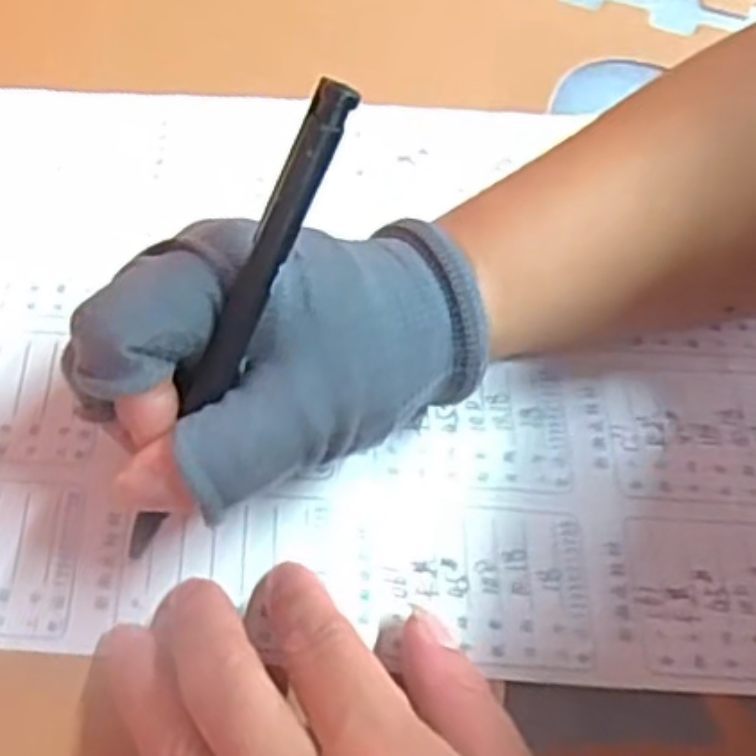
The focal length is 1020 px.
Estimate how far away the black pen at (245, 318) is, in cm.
24.3
